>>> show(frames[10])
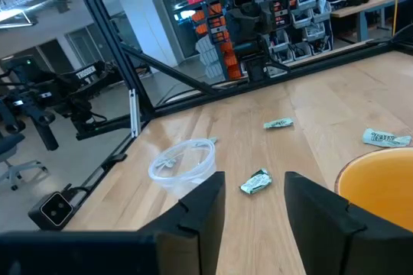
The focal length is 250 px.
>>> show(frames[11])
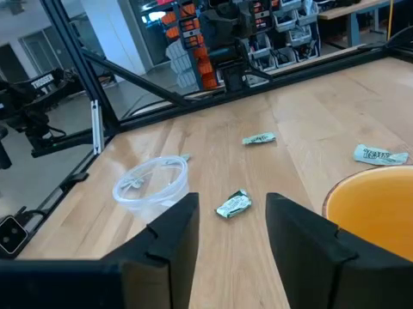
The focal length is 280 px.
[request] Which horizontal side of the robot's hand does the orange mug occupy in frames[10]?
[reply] right
